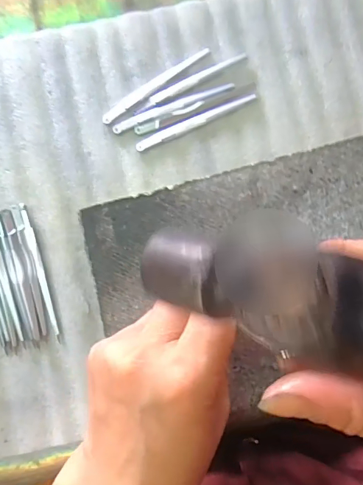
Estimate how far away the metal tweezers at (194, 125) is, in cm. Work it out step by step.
Edge pixels: (135, 148), (256, 96)
Real size across the view: about 10.6 cm
Apparent size = sqrt((256 - 135)^2 + (148 - 96)^2) = 132 px
Focal length: about 410 px
Depth = focal length * real size / apparent size = 410 * 10.6 / 132 = 32.9 cm
